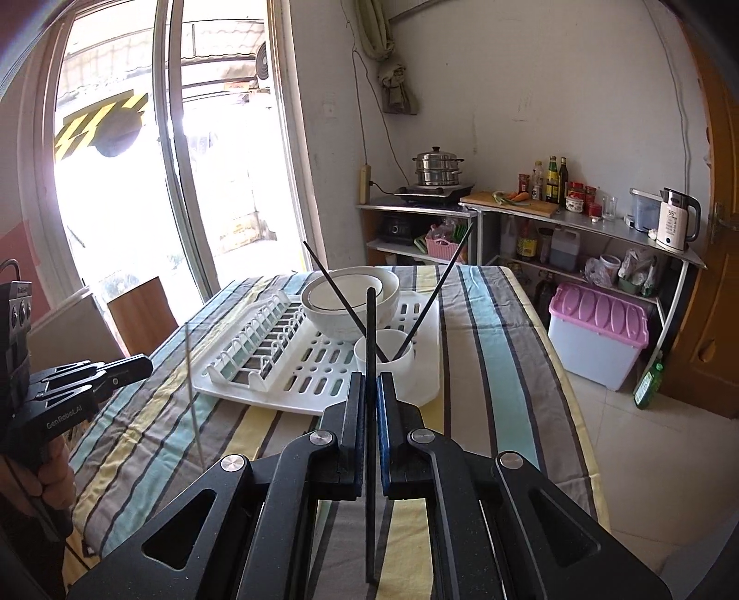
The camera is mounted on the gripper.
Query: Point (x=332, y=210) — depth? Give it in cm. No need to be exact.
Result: 154 centimeters.
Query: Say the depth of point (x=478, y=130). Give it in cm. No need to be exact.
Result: 136 centimeters.
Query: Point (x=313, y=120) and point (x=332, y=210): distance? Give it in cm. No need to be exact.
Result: 54 centimeters.
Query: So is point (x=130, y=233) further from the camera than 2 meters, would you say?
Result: No.
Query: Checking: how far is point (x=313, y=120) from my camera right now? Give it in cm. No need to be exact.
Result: 125 centimeters.
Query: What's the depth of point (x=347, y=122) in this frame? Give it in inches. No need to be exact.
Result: 54 inches.
